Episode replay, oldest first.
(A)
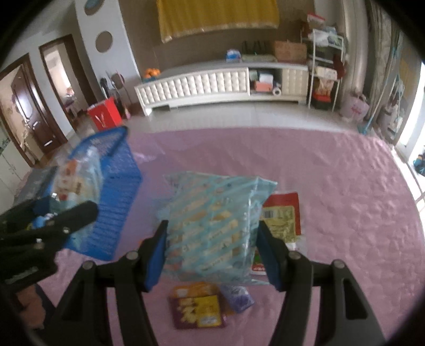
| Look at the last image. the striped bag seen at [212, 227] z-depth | 9 cm |
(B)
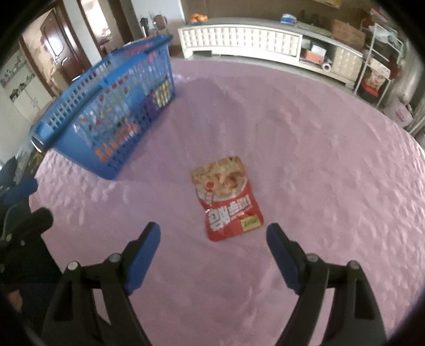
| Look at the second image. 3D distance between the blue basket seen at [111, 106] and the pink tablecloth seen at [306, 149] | 26 cm |
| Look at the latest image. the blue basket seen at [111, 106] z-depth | 16 cm |
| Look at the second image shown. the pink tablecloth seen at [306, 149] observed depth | 20 cm |
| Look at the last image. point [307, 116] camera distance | 23 cm |
